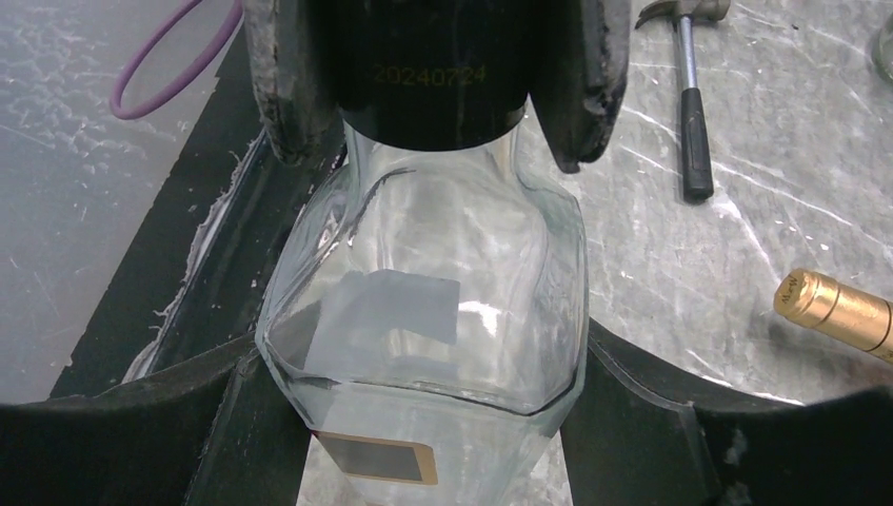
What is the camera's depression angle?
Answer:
70 deg
